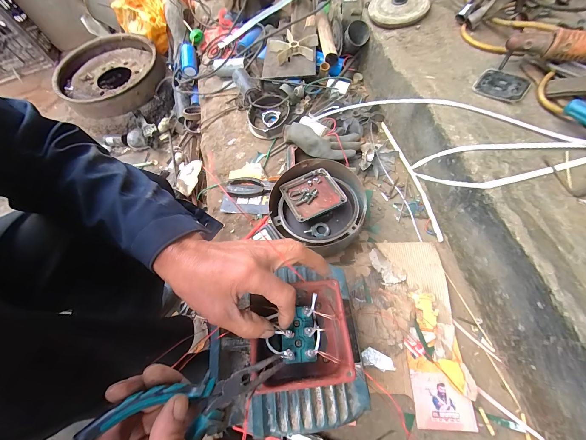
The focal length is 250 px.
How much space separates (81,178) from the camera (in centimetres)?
28.2

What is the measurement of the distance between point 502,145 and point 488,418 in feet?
1.470

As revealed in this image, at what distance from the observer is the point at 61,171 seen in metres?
0.277

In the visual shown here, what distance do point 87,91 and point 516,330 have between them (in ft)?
5.007

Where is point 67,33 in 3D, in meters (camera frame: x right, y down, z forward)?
(-1.214, -1.001, 1.368)

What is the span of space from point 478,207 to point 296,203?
32.5 cm

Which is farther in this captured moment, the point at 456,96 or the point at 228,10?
the point at 228,10

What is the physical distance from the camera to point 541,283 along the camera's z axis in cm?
34.3

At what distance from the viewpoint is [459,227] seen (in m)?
0.489

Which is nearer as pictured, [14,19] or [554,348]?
[554,348]

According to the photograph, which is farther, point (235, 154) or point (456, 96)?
point (235, 154)

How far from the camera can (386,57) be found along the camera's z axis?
62.9cm

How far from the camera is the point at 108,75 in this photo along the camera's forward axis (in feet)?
4.101

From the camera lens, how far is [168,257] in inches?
10.08

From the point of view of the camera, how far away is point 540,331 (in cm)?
36.1

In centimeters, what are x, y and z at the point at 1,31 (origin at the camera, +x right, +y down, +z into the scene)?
(-141.0, -91.1, 123.1)

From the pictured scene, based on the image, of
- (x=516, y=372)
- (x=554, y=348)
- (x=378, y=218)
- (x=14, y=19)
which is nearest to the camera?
(x=554, y=348)

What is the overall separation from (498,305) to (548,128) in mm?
313

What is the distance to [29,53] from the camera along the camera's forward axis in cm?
132.4

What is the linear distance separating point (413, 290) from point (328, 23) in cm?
84.4

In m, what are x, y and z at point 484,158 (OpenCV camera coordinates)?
(0.320, -0.103, 0.425)

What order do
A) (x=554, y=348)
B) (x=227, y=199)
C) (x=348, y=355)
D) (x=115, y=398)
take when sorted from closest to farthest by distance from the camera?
(x=115, y=398) → (x=348, y=355) → (x=554, y=348) → (x=227, y=199)

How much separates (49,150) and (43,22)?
1.786 meters
